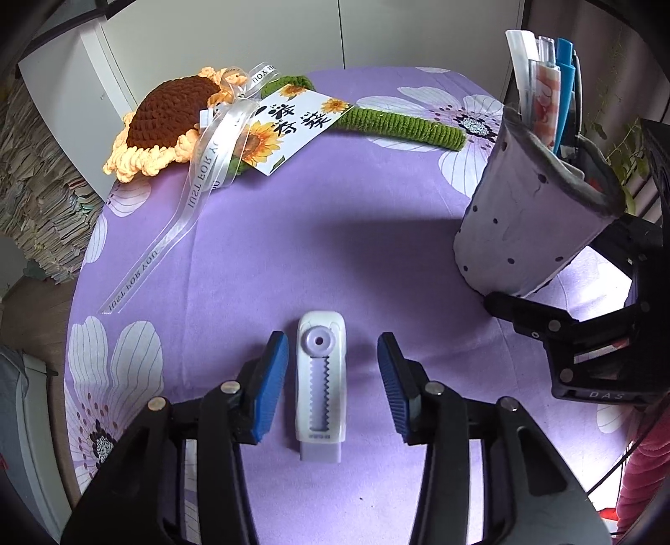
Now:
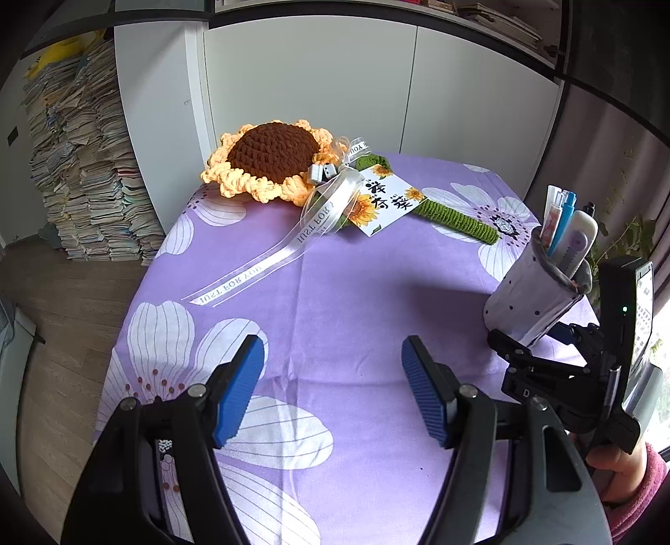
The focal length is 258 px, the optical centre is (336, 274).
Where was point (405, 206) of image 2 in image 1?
[321, 122]
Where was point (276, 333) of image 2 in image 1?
[169, 332]
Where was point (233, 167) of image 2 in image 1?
[128, 147]
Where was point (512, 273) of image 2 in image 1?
[483, 185]
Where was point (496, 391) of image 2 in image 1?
[479, 376]
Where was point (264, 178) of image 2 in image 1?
[156, 147]
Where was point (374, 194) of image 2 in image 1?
[278, 120]
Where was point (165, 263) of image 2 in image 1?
[85, 275]
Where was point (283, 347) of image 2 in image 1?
[176, 349]
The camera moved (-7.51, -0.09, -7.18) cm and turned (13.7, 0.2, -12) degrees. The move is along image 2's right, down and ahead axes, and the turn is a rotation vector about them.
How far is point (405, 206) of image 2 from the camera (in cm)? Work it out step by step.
Same point in image 1: (321, 122)
Lens distortion: too large to triangulate
Depth by eye ~ 29.9 cm
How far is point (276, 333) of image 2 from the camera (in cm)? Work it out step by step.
Same point in image 1: (169, 332)
Lens distortion: too large to triangulate
Depth by eye ~ 20.9 cm
